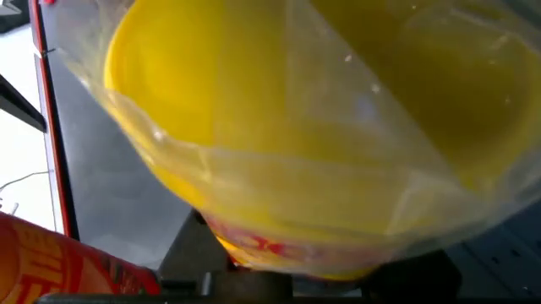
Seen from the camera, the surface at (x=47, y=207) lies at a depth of two hundred eighty-two millimetres.
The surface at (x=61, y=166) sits three hundred four millimetres from the camera.
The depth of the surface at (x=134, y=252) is two hundred forty-one millimetres.
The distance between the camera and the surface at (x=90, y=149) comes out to three hundred thirteen millimetres.
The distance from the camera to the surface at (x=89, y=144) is three hundred sixteen millimetres.
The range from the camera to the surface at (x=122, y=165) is two hundred ninety-five millimetres.
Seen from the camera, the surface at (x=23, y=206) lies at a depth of two hundred ninety-one millimetres.
